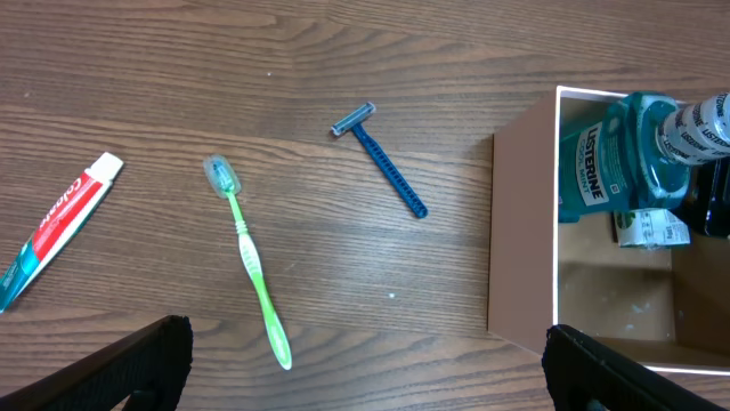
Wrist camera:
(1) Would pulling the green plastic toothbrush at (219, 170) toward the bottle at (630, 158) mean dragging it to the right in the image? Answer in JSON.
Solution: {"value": "yes"}
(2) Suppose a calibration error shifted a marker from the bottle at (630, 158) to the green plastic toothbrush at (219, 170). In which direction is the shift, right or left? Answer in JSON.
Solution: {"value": "left"}
